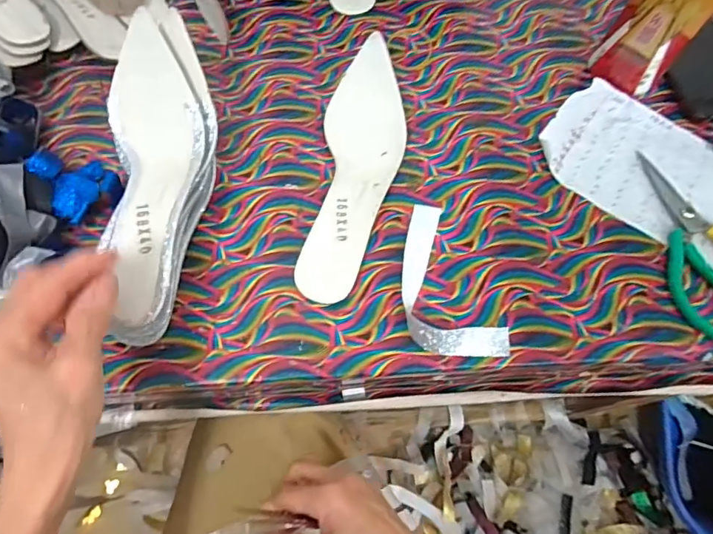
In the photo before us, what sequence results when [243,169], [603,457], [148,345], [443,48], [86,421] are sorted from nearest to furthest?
[86,421]
[148,345]
[243,169]
[443,48]
[603,457]

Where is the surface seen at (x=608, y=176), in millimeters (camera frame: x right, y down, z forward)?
(241, -88, 486)

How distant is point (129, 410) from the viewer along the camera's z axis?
425 millimetres

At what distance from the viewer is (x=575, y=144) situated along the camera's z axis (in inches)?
19.64

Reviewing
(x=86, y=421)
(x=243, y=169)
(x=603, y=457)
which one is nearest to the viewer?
(x=86, y=421)

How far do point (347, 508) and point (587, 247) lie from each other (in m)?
0.309

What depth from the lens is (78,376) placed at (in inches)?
9.66

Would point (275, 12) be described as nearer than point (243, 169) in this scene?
No

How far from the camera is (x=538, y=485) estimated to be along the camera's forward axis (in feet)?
3.307

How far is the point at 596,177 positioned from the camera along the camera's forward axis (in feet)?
1.599

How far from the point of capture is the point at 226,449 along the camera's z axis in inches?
17.12

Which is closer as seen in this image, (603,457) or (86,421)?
(86,421)

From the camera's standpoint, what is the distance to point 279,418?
17.55 inches

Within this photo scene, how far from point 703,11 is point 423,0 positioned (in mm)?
275

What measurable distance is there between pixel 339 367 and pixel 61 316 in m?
0.207

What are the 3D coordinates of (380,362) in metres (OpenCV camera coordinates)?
(0.018, 0.077, 0.388)

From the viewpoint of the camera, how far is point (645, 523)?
3.251ft

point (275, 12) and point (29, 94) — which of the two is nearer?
point (29, 94)

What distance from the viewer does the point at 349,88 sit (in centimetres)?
46.5

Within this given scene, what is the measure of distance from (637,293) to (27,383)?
464 millimetres

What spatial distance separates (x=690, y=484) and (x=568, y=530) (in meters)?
0.271

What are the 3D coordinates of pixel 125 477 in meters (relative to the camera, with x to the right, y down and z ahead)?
(-0.483, 0.440, 0.949)

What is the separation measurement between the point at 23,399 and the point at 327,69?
1.394 feet
